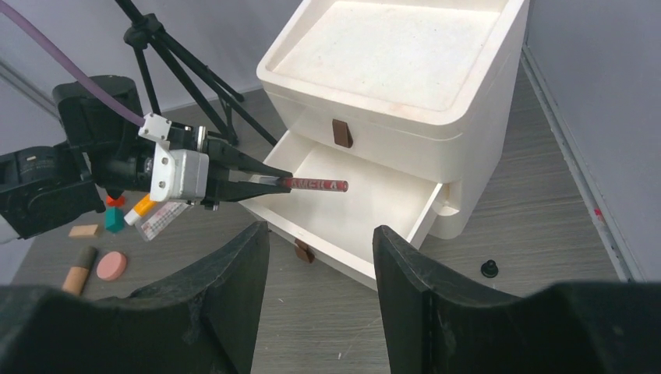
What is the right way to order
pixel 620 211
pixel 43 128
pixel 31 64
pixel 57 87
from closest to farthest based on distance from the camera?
pixel 57 87
pixel 620 211
pixel 31 64
pixel 43 128

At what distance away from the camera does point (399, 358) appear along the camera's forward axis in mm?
97

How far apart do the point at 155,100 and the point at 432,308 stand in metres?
0.639

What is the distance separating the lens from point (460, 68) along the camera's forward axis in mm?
337

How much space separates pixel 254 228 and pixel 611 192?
52.3 centimetres

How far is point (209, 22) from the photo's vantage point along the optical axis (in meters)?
0.735

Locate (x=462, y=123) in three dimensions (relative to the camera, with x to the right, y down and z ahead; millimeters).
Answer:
(123, -61, 303)

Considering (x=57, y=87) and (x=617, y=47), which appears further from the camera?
(x=617, y=47)

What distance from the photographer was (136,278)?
2.071 ft

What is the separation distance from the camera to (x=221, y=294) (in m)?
0.081

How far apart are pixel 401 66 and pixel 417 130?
88 mm

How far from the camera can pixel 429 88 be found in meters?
0.336

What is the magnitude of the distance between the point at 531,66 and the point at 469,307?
29.55 inches

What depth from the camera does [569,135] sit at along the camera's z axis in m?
0.529

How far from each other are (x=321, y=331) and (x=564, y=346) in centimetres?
48.2

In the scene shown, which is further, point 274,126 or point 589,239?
point 274,126

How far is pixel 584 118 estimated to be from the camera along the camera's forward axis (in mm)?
494

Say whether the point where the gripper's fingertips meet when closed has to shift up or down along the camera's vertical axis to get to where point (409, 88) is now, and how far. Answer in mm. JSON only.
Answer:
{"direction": "up", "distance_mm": 123}

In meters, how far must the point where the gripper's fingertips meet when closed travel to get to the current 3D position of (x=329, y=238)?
0.315

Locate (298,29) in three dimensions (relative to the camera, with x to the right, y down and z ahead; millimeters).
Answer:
(-37, -215, 445)

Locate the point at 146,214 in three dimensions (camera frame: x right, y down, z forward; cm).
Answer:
(-38.2, 5.0, 71.3)

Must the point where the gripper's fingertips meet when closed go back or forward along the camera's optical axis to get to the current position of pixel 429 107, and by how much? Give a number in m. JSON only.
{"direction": "forward", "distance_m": 0.174}

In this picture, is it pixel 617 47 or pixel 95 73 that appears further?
pixel 95 73

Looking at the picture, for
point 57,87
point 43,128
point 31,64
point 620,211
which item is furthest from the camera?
point 43,128

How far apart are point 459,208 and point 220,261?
1.271ft

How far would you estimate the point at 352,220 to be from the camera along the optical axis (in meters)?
0.463

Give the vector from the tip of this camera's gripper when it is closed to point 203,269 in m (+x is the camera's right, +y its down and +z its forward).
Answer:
(-0.031, 0.003, -0.057)
